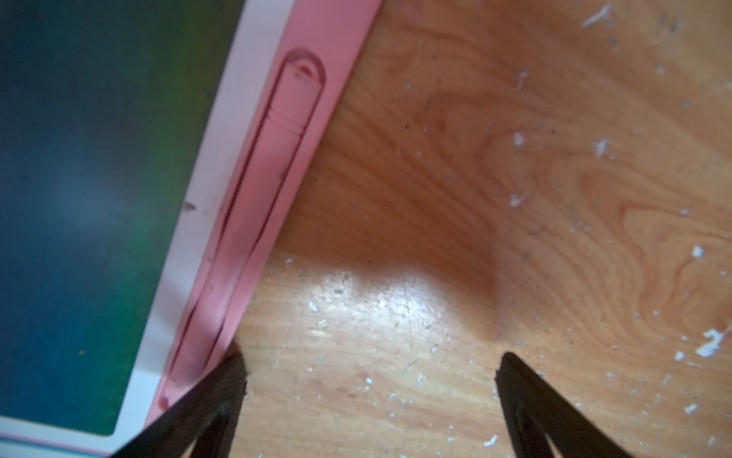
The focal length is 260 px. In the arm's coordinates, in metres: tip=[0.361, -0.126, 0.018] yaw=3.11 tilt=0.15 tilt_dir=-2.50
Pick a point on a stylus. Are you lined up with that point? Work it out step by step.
Stylus: at (277, 170)
Going straight down, the gripper lands at: (368, 363)
Gap right in the picture: about -0.023 m
Gap up in the picture: about 0.069 m
Picture right, in the arm's axes = (cos(yaw), sin(yaw)) = (cos(3.11), sin(3.11)) = (-1.000, 0.032)
Picture up, in the arm's axes = (-sin(yaw), cos(yaw)) = (-0.032, -1.000)
Move = gap right * picture right + gap up * picture up = -0.023 * (-1.000, 0.032) + 0.069 * (-0.032, -1.000) = (0.021, -0.070) m
Target = tip + move = (0.361, -0.126) + (0.021, -0.070) = (0.382, -0.196) m
Distance to move = sqrt(0.021^2 + (-0.070)^2) = 0.073 m
Lined up (within 0.02 m)? 0.073 >= 0.02, so no
